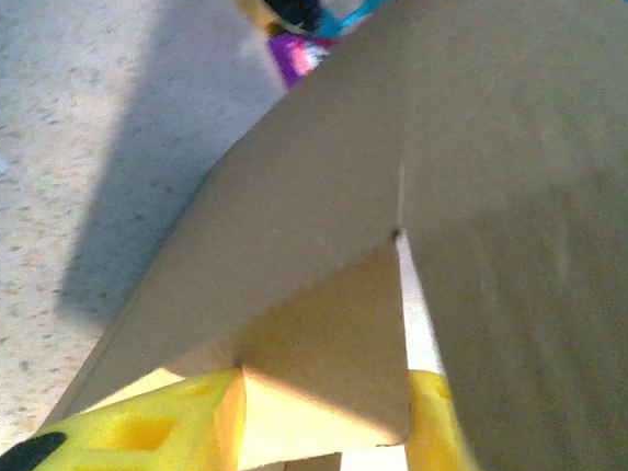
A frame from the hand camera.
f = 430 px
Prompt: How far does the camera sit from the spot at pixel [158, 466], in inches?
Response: Around 2 in

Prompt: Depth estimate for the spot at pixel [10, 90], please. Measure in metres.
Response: Around 0.22 m

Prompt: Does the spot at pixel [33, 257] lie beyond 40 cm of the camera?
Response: No

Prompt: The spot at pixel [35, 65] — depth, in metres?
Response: Around 0.23 m

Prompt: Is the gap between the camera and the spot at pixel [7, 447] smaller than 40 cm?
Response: Yes

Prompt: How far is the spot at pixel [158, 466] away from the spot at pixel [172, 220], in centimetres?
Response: Around 23 cm

